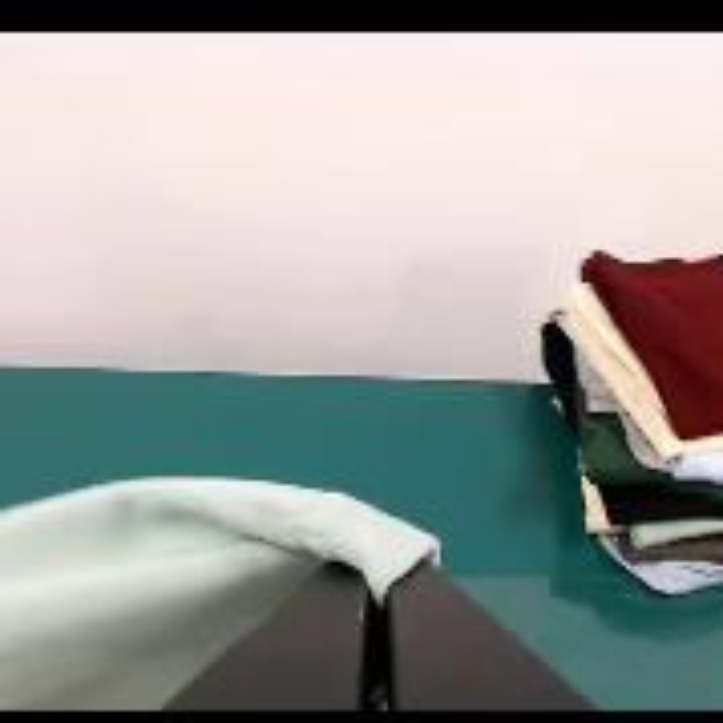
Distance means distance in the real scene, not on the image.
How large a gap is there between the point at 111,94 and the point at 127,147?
0.043 m

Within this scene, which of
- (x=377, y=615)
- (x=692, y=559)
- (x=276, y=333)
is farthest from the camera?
(x=276, y=333)

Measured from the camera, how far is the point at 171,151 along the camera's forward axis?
0.768 metres

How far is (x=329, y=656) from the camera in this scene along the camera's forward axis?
0.114m

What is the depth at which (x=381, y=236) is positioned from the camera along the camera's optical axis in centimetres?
83.5

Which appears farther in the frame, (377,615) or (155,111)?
(155,111)

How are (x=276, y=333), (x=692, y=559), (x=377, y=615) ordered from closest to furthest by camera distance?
(x=377, y=615), (x=692, y=559), (x=276, y=333)

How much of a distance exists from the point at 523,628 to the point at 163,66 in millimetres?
496

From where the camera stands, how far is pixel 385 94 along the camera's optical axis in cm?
76.5

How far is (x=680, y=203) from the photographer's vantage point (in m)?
0.852

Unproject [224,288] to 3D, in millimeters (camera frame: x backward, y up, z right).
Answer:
(-845, 66, -125)

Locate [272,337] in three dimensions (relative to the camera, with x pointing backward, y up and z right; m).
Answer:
(-0.880, 0.023, -0.085)

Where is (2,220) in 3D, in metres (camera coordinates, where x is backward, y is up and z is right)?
(-0.784, 0.120, -0.304)

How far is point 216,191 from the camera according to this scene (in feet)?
2.599

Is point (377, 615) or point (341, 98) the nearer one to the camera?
point (377, 615)

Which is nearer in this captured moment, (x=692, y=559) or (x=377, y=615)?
(x=377, y=615)

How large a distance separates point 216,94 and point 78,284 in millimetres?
213

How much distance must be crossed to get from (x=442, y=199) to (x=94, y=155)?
0.296 meters

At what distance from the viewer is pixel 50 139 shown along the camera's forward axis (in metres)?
0.751

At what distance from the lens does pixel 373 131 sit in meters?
0.780

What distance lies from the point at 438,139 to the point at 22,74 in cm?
33.4

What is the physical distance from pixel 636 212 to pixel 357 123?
0.880 feet

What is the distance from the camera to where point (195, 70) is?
0.736m
